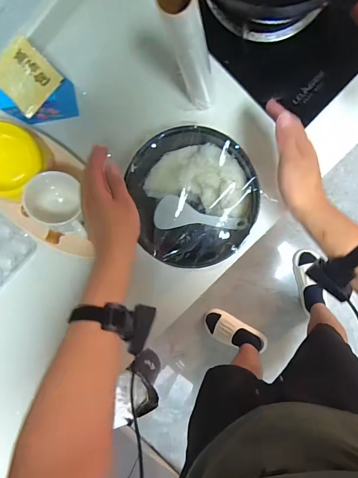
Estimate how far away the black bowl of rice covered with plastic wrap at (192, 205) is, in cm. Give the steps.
Edges: (191, 125), (191, 269)
Real size: about 25.1 cm
Apparent size = 269 - 125 = 144 px
Focal length: about 320 px
Depth = focal length * real size / apparent size = 320 * 25.1 / 144 = 55.8 cm
